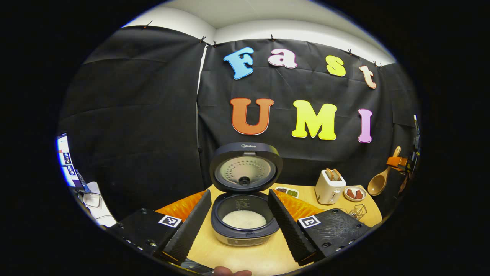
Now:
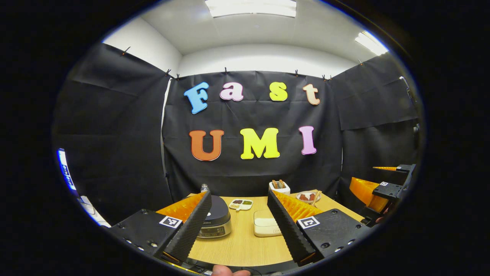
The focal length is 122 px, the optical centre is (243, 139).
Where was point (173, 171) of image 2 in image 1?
[207, 146]
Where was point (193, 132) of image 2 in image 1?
[235, 99]
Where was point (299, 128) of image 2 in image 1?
[358, 110]
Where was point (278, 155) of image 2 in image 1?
[334, 137]
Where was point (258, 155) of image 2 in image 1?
[313, 135]
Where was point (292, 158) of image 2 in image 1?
[348, 144]
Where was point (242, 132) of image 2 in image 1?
[295, 103]
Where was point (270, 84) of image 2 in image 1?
[326, 57]
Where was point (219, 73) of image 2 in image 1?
[265, 39]
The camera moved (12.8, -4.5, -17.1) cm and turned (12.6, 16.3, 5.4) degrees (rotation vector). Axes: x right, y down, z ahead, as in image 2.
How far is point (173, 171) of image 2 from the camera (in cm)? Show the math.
Match in image 1: (207, 146)
Lens distortion: too large to triangulate
Estimated depth ~ 100.5 cm
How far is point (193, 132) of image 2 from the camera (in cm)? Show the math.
Match in image 1: (235, 99)
Lens distortion: too large to triangulate
Estimated depth ~ 105.4 cm
